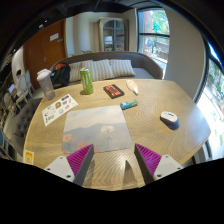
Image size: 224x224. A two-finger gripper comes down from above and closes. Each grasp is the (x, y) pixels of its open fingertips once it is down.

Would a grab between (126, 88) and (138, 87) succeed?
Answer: Yes

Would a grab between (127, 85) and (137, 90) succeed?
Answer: No

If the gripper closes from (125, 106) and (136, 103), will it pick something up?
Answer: No

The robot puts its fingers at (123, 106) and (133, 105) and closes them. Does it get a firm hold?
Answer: No

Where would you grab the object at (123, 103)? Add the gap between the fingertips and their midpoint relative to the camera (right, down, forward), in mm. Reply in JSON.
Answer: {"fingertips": [[127, 100], [132, 110]], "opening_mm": 71, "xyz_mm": [84, -30, 413]}

